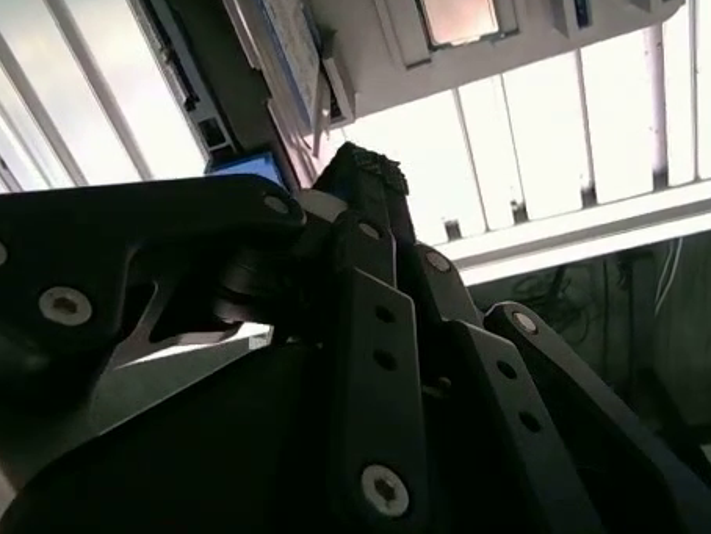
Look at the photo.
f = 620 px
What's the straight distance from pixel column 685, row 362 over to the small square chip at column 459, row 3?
156.0 cm
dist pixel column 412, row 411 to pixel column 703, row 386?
181.7 cm
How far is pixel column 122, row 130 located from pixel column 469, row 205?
20.2 cm
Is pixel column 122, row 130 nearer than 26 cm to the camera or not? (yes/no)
No
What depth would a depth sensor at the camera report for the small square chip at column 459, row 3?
28.0 cm
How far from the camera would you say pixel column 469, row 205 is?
36.6 cm
